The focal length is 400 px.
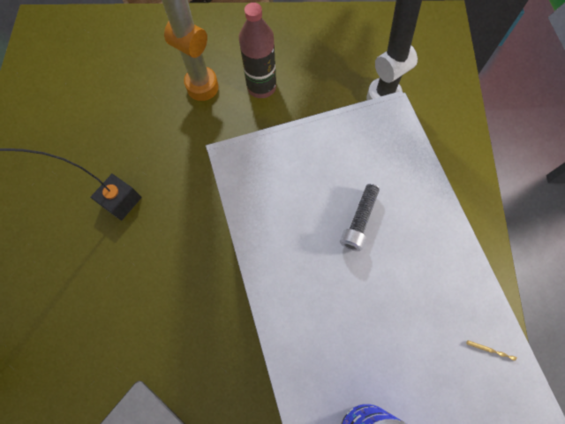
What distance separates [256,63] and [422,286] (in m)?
0.520

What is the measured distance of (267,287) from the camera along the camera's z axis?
0.510 meters

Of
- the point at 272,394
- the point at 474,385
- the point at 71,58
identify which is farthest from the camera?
the point at 71,58

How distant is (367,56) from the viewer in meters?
0.911

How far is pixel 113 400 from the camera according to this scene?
0.679 metres

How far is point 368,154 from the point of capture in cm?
57.1

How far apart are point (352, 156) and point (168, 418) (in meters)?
0.518

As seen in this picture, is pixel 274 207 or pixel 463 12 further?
pixel 463 12

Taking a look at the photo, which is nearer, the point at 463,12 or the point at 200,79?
the point at 200,79

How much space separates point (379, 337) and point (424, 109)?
22.17 inches

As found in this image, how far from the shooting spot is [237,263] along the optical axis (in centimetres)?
75.5

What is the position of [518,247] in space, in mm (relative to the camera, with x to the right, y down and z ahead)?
(1017, 154, 1711)

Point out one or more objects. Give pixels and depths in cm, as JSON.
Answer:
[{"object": "bolt", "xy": [360, 220], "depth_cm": 51.2}, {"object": "bottle", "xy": [258, 53], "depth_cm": 74.7}]

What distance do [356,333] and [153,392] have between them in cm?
39.6

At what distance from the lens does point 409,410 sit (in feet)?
1.508

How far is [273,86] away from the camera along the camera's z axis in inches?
33.87

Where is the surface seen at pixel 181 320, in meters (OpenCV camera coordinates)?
(-0.184, 0.196, 0.722)

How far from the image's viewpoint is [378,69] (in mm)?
769
